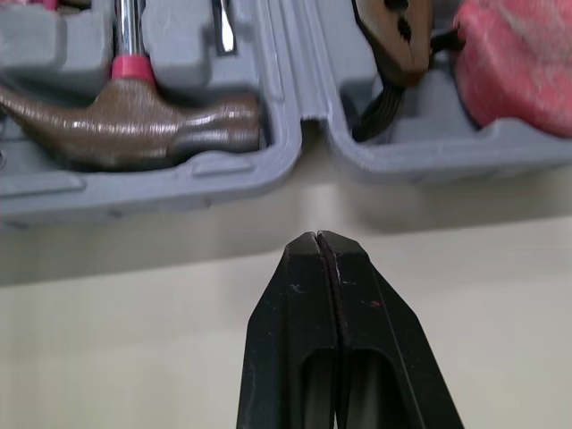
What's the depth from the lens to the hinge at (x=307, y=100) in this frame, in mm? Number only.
103
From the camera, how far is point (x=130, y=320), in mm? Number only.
97
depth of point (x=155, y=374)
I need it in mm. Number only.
94
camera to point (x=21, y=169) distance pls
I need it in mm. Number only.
98
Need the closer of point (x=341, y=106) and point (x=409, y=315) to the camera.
point (x=409, y=315)
